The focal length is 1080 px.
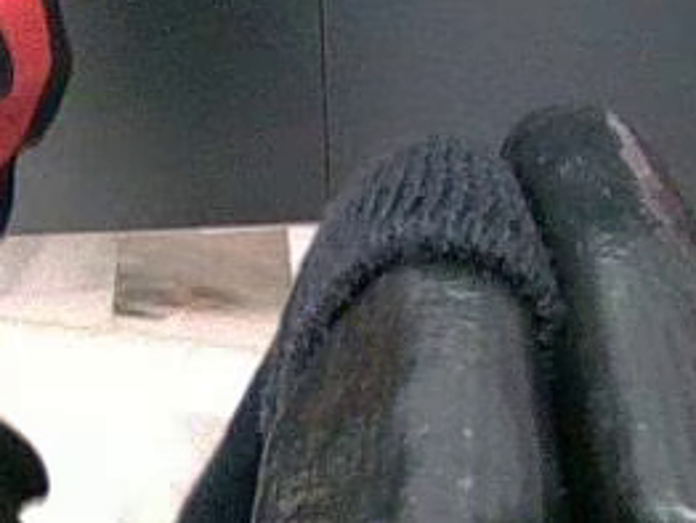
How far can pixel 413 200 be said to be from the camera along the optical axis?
71 mm

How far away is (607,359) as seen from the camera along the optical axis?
62mm

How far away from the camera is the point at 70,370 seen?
987mm

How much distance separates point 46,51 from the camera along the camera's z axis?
0.700ft

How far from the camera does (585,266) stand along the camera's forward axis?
0.07 metres

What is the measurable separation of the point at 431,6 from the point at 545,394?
64.8 centimetres

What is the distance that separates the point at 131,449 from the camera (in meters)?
0.93

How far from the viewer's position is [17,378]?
0.98 metres

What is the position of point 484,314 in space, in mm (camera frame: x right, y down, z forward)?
(8, 3, 63)

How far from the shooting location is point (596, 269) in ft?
0.22

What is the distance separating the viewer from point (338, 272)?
2.72 inches

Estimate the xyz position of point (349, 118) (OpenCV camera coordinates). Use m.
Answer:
(0.001, -0.100, 0.745)

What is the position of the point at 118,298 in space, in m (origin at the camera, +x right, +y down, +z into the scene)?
(-0.222, 0.035, 1.047)
